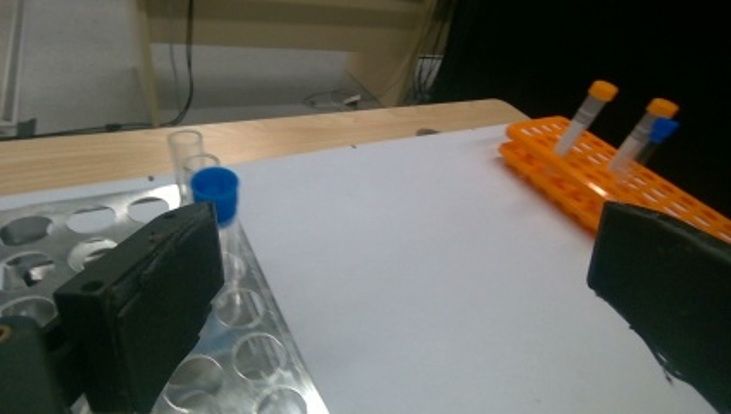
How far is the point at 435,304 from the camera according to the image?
0.276 meters

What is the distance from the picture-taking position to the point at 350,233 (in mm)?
310

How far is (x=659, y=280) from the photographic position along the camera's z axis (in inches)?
2.95

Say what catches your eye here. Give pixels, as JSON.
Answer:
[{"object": "blue-capped tube", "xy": [214, 195]}, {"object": "metal rack", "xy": [52, 232]}]

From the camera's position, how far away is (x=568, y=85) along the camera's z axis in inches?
45.96

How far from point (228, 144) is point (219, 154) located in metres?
0.021

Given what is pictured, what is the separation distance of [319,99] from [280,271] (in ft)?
5.996

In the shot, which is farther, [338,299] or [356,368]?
[338,299]

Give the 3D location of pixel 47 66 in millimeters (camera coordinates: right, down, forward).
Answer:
(-1393, -617, 1629)

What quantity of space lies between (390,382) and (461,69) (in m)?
1.432

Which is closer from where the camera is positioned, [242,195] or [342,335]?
[342,335]

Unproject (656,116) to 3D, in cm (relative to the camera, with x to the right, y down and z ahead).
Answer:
(28.0, -8.7, 35.7)

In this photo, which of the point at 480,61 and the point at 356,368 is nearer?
the point at 356,368

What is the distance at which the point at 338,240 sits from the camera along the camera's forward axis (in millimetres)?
301

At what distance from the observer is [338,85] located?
84.62 inches

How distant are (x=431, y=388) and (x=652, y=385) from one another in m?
0.173

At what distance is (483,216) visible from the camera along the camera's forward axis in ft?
1.221

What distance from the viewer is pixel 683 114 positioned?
88.2 centimetres
